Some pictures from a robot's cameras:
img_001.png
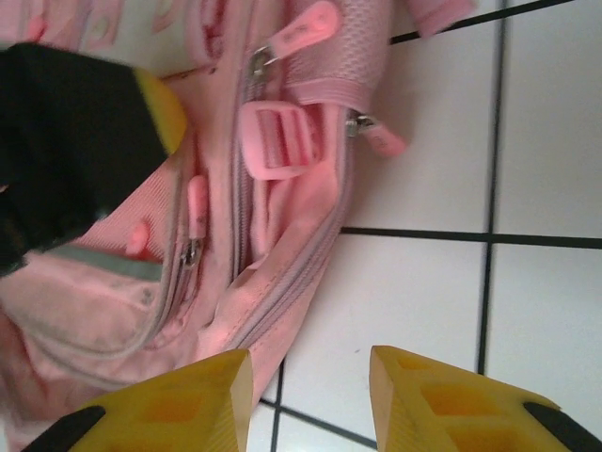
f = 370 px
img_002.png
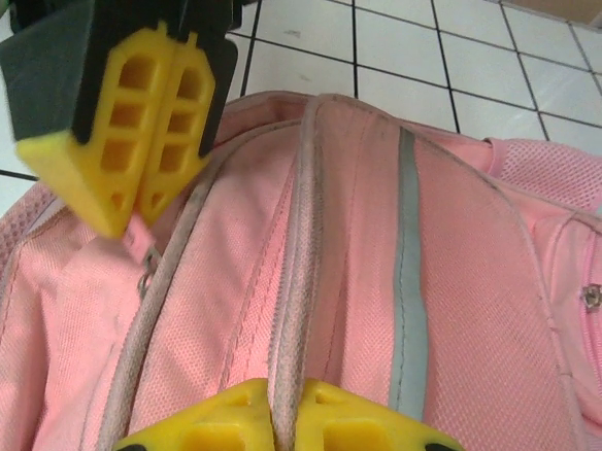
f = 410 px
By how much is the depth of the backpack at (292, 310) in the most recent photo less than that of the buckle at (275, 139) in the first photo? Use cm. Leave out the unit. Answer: 6.3
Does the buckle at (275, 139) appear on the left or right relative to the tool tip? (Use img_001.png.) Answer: left
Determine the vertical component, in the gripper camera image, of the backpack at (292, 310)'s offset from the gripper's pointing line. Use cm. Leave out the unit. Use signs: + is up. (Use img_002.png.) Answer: +2.2
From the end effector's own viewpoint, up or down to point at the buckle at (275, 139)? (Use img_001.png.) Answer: up
